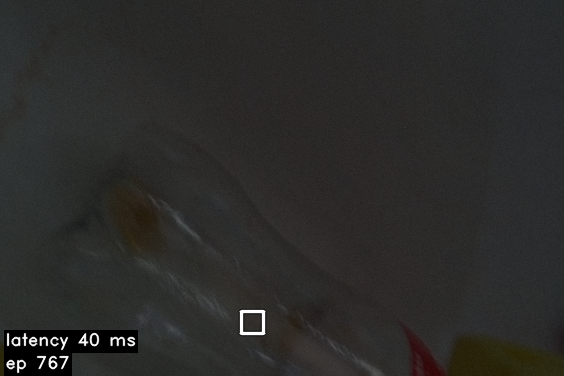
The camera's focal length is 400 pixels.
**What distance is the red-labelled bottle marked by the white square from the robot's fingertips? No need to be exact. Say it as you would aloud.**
Two centimetres.

